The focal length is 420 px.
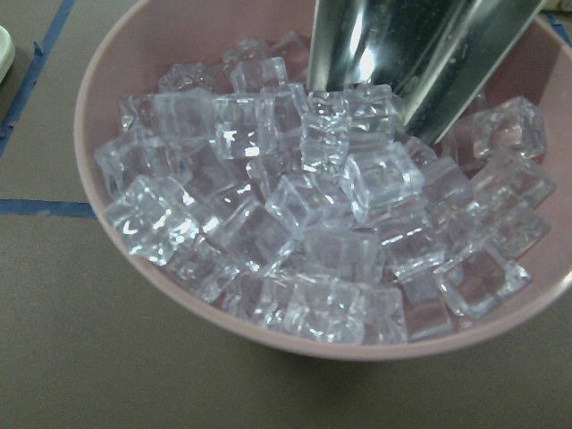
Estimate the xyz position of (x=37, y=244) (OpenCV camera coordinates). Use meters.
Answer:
(-0.138, 0.015, 0.231)

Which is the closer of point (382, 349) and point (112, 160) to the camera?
point (382, 349)

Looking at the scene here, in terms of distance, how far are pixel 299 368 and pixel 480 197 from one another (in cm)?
11.6

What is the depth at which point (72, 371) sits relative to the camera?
0.20 metres

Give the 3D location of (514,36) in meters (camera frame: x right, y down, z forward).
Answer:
(0.091, -0.072, 0.165)

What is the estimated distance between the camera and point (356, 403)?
0.20 metres

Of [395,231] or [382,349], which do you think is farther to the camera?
[395,231]

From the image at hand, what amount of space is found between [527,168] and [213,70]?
0.15m

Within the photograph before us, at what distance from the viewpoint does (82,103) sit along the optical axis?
154 mm

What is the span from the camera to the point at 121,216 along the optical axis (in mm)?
138

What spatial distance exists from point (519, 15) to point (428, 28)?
3.5cm

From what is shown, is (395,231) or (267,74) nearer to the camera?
(395,231)

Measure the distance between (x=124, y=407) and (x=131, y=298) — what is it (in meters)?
0.05

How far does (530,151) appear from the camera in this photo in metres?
0.19

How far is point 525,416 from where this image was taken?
0.646ft

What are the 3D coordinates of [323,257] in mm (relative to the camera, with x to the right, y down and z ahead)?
(15, 17, 169)

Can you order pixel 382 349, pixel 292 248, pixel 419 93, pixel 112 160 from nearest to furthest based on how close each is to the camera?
pixel 382 349
pixel 112 160
pixel 292 248
pixel 419 93

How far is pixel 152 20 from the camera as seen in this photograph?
189mm

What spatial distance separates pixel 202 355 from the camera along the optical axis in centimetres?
20.6

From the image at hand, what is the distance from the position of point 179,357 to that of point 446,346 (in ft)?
0.45

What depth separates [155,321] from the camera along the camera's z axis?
213mm

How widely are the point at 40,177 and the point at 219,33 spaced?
14.0cm

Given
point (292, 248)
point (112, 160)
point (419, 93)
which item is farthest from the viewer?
point (419, 93)
